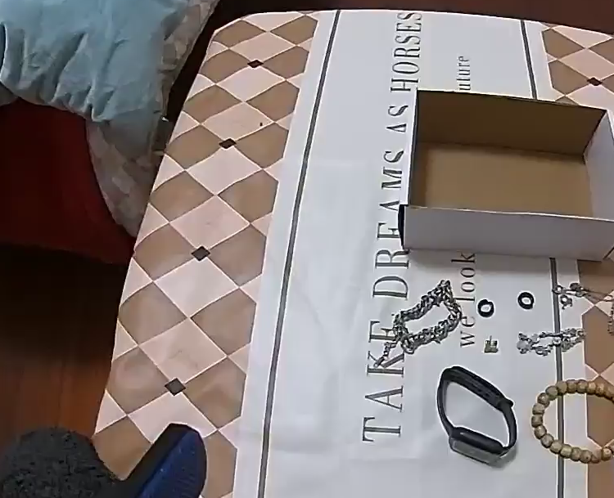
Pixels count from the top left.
Query: Depth reading at the spot at (44, 132)?
(A) 120.9 centimeters (B) 26.1 centimeters (C) 56.2 centimeters
Result: C
Query: Depth reading at the spot at (215, 67)?
(A) 80.4 centimeters (B) 56.0 centimeters
Result: B
Query: Depth reading at the spot at (277, 152)?
(A) 23.7 centimeters (B) 48.5 centimeters
Result: B
Query: Depth reading at the spot at (553, 422)?
(A) 12.6 centimeters (B) 53.4 centimeters (C) 33.0 centimeters (D) 20.4 centimeters
Result: C
Query: Depth reading at the spot at (584, 325)?
(A) 78.6 centimeters (B) 116.4 centimeters (C) 35.9 centimeters (D) 53.1 centimeters
Result: C
Query: Depth reading at the spot at (409, 473)?
(A) 33.5 centimeters (B) 122.2 centimeters (C) 64.0 centimeters (D) 233.5 centimeters
Result: A
Query: Please tell me the depth of the spot at (205, 336) as seen from the camera.
(A) 41.0 centimeters (B) 27.4 centimeters
Result: A
